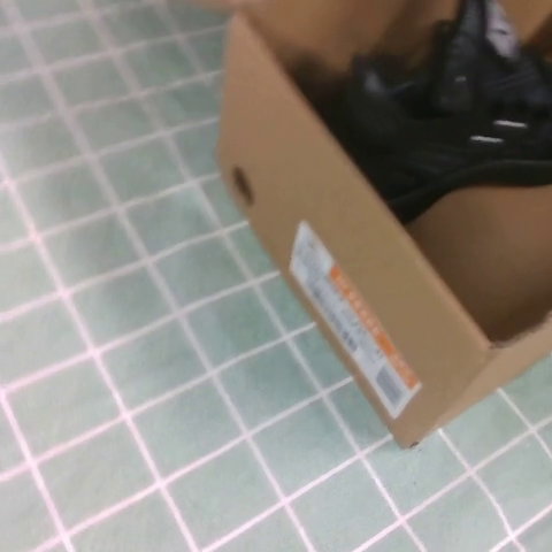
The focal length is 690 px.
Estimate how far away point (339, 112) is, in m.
0.399
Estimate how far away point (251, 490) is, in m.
0.348
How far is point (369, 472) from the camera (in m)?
0.364
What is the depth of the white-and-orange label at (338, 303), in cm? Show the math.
Real span ≈ 10.4 cm
Edges: (294, 240), (407, 402)
Span in pixels = √((407 − 294)² + (402 − 240)²) = 198 px
Depth = focal length × real span / span in pixels = 690 × 10.4 / 198 = 36.2 cm
